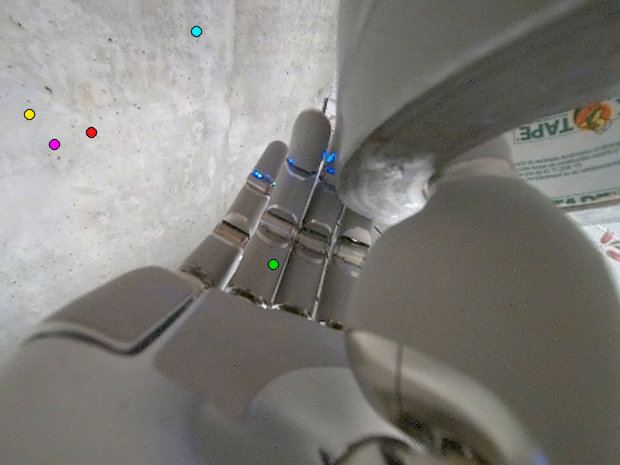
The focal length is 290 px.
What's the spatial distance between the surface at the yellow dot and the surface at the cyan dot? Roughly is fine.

About 331mm.

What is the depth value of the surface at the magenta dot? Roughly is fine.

Maybe 544mm.

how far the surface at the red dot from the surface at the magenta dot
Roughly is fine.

64mm

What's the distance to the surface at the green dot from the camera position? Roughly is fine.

Roughly 109mm from the viewpoint.

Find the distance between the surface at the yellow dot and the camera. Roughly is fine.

I'd estimate 491mm.

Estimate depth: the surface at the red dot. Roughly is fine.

574mm.

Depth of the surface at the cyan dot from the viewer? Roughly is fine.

586mm from the camera.

